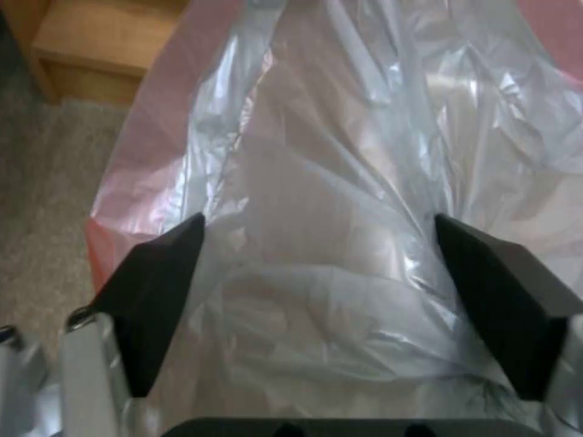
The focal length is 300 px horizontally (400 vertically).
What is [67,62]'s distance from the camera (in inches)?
13.83

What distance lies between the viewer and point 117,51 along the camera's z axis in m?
0.36

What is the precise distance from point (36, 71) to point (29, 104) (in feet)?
0.15

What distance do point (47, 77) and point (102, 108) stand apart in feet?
0.20

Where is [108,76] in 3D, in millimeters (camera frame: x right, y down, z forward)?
(-232, -134, 373)

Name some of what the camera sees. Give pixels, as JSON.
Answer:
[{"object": "bag", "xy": [340, 182]}]

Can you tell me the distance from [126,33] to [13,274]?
0.25m

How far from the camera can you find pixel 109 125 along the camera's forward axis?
0.40m

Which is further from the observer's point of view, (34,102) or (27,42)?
(34,102)

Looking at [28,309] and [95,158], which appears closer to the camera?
[28,309]

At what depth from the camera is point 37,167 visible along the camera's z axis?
35.9 centimetres

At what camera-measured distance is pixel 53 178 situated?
360 millimetres

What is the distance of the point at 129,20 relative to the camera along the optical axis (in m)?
0.38

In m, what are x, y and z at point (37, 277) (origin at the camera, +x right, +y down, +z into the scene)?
(-0.280, 0.050, 0.323)

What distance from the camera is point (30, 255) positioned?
0.33 m

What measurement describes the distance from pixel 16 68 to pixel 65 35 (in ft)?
0.32

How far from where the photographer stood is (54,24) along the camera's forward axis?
0.35 m
